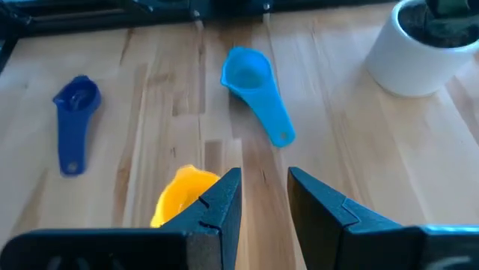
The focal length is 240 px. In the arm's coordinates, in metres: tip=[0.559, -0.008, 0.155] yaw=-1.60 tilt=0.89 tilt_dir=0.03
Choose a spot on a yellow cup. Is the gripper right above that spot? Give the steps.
Yellow cup: at (191, 182)
Going straight down, the gripper lands at: (265, 233)
Gap right in the picture ≈ -0.072 m
Gap up in the picture ≈ 0.043 m
Picture right, in the arm's axes = (cos(yaw), sin(yaw)) = (cos(-1.60), sin(-1.60)) = (-0.029, -1.000)
Picture up, in the arm's axes = (-sin(yaw), cos(yaw)) = (1.000, -0.029)
Move = gap right * picture right + gap up * picture up = -0.072 * (-0.029, -1.000) + 0.043 * (1.000, -0.029) = (0.045, 0.071) m
Target = tip + move = (0.559, -0.008) + (0.045, 0.071) = (0.604, 0.063) m
Distance to move = sqrt(0.045^2 + 0.071^2) = 0.084 m
Lined up (within 0.02 m)? 0.084 >= 0.02, so no
